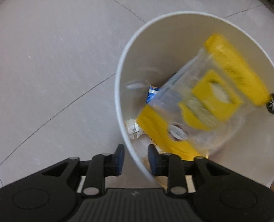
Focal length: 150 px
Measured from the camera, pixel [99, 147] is 36 centimetres away.
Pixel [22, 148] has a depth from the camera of 36 centimetres.
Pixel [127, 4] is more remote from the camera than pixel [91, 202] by 48 centimetres.
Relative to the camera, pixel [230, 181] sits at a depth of 6 centimetres.
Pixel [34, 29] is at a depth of 51 centimetres.
